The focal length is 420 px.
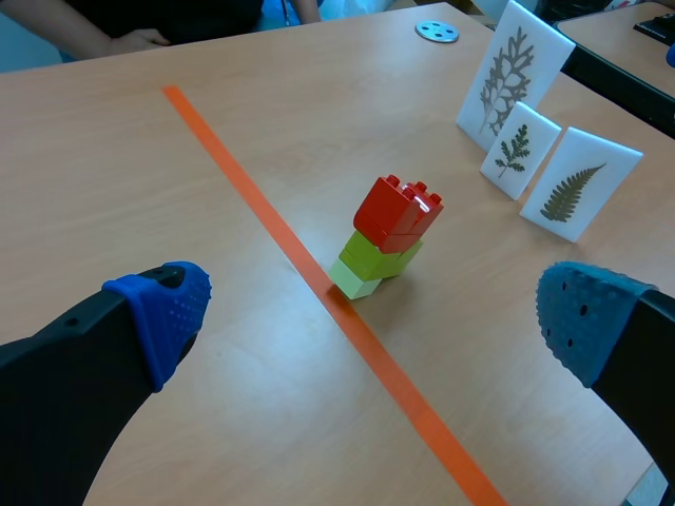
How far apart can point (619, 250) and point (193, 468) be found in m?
0.451

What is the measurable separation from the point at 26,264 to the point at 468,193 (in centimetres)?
42.3

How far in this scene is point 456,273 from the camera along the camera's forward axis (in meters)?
0.387

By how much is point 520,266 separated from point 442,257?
79 millimetres

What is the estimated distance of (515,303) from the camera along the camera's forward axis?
375 mm

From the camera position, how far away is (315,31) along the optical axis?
25.43 inches

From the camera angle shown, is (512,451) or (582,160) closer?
(512,451)

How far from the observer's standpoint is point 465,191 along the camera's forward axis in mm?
462

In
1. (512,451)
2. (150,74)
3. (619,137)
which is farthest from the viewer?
(619,137)

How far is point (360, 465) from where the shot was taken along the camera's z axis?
0.899 feet

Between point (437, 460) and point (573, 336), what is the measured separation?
21.6 cm

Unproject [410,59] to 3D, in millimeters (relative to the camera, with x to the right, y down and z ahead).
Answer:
(106, -309, 630)

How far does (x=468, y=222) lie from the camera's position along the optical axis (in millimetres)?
431

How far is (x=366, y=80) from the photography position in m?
0.576

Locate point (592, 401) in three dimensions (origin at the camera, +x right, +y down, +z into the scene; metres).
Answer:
(0.198, 0.110, 0.324)

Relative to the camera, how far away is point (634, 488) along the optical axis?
286 mm

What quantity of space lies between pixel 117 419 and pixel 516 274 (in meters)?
0.381

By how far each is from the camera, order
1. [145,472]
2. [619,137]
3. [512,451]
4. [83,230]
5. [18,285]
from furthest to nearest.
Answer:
[619,137]
[83,230]
[18,285]
[512,451]
[145,472]

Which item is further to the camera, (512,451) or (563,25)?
(563,25)

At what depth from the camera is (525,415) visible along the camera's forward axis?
0.310 meters

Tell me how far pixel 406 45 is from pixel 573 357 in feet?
2.192

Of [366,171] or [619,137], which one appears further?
[619,137]

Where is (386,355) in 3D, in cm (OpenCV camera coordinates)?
(3.5, 7.4, 32.5)
